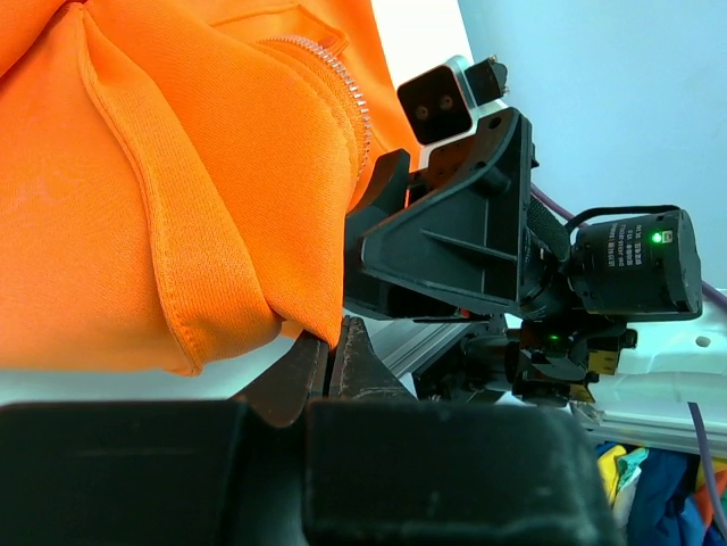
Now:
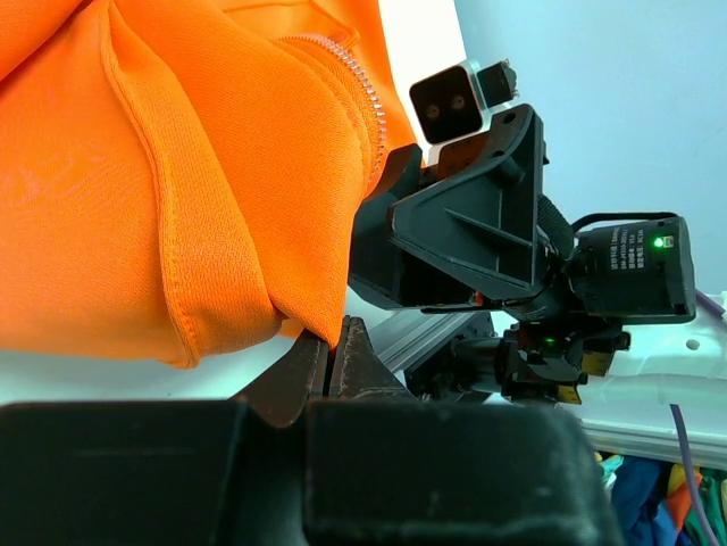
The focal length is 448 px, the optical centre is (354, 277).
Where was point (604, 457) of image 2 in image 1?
[629, 450]
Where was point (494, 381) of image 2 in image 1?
[506, 380]
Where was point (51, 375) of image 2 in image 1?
[56, 394]
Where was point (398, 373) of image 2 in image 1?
[406, 373]
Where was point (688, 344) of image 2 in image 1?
[698, 341]
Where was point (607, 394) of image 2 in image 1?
[620, 392]
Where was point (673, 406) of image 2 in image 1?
[691, 404]
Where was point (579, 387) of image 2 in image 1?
[591, 385]
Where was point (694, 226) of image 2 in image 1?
[716, 210]
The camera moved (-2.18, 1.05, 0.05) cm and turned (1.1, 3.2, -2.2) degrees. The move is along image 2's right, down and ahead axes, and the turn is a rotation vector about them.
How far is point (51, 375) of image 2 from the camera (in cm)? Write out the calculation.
In image 1: (56, 394)
Lens distortion: small
Without the rotation = (56, 394) rotated by (-1.1, -3.2, 2.2) degrees = (12, 396)
Disparity in x = 12 − 51 = -39 px
Pixels from centre = 12 − 354 = -342 px
Depth = (focal length × move right − pixels from centre × move ahead) ÷ disparity = (448 × (-2.18) − (-342) × 0.05) ÷ (-39) = (-976.64 − (-17.1)) ÷ (-39) = -959.54 ÷ (-39) = 24.6 cm
